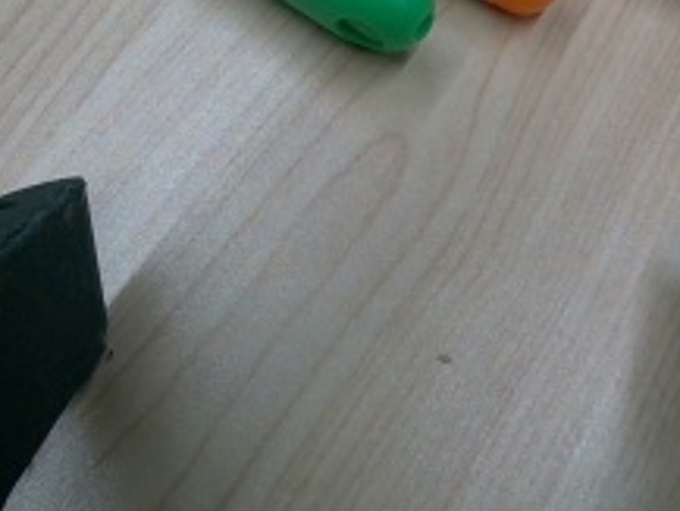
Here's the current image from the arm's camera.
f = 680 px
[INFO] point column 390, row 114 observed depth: 11.0 centimeters
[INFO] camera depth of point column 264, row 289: 10.0 centimeters
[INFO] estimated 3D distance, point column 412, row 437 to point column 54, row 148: 7.1 centimeters
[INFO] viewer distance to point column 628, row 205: 10.3 centimeters
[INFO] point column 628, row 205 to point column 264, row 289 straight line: 5.7 centimeters
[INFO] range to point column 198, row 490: 9.0 centimeters
